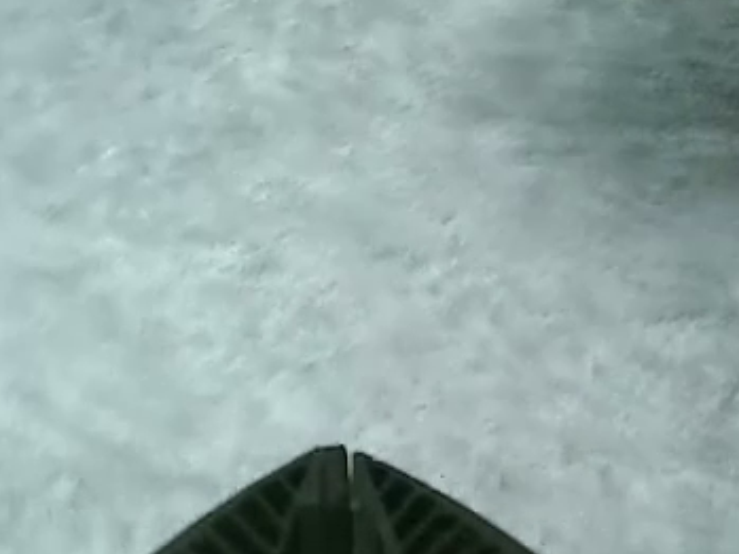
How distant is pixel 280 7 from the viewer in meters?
0.205

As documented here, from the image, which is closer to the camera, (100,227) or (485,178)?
(485,178)

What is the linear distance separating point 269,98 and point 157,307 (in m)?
0.056

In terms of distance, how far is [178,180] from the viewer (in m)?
0.219

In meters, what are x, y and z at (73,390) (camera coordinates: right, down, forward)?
(-0.072, 0.028, 0.236)

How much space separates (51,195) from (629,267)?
0.132 meters

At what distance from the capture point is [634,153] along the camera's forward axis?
0.195 m

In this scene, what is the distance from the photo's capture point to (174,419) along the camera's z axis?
0.232 meters

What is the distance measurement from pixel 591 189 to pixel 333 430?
0.081 m

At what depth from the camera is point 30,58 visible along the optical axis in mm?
220

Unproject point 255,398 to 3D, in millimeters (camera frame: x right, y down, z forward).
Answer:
(-27, 29, 226)

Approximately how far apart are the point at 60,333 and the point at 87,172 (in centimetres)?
4.0

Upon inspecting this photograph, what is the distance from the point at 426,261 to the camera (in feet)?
0.688

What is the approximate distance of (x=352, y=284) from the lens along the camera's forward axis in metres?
0.215

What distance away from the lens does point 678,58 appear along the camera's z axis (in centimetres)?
19.0

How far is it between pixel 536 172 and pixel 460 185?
0.016m

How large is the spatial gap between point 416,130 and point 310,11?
3.3 cm

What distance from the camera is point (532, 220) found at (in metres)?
0.203

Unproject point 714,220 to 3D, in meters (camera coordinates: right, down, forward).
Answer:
(0.071, -0.011, 0.194)

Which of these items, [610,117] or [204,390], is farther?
[204,390]

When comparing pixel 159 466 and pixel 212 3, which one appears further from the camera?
pixel 159 466
